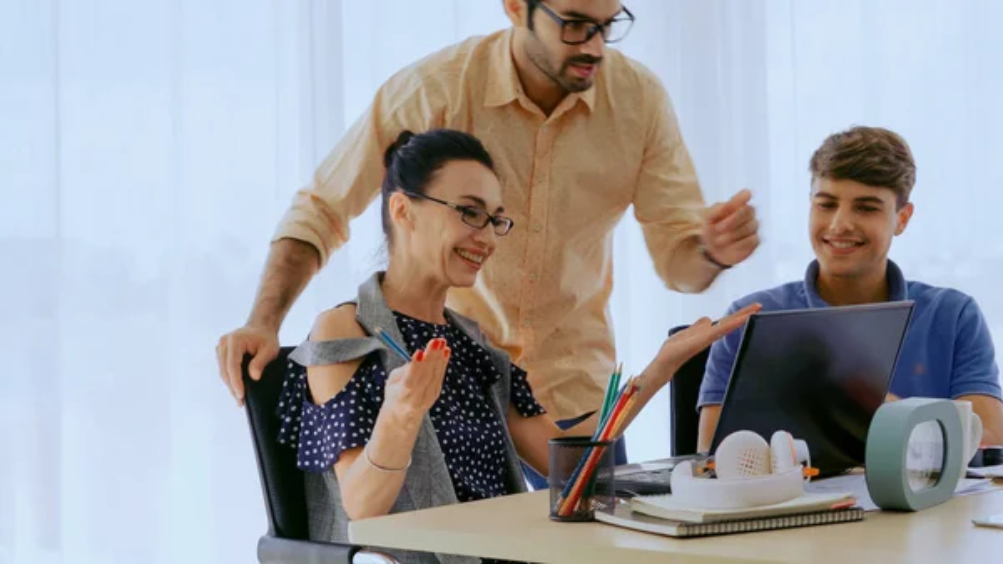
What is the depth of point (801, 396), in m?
3.221
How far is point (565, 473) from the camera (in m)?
2.938
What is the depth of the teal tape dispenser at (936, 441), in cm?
302.2
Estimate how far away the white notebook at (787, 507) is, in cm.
284.1
